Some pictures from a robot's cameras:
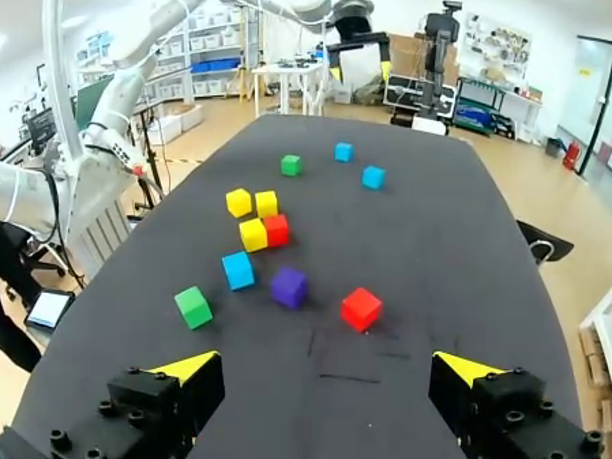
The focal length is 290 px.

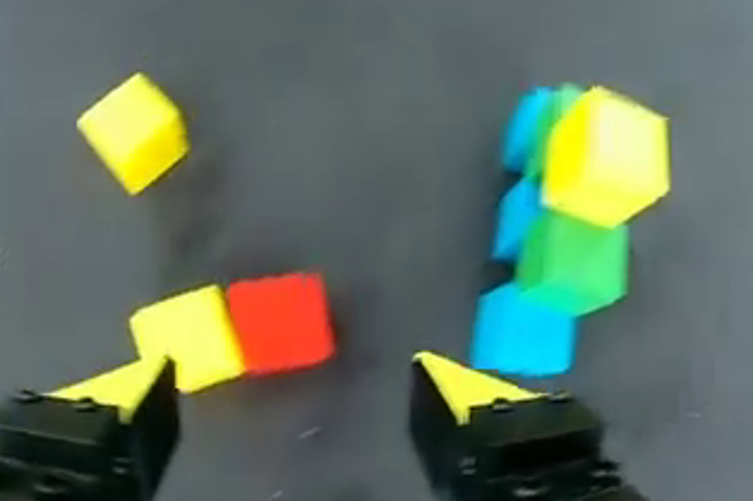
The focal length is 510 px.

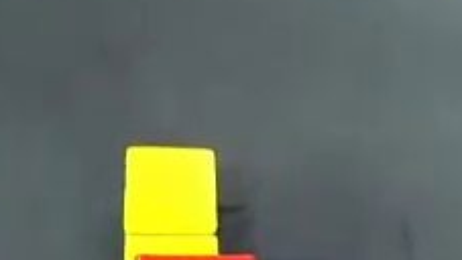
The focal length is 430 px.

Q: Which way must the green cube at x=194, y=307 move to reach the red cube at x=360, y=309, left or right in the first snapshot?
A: right
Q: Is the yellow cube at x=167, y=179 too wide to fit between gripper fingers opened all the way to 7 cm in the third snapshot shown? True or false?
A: false
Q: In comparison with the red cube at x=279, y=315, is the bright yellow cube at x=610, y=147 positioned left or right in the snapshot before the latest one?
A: right
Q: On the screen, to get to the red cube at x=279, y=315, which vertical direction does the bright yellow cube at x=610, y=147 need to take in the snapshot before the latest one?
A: down
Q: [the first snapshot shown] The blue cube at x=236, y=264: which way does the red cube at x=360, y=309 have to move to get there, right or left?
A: left
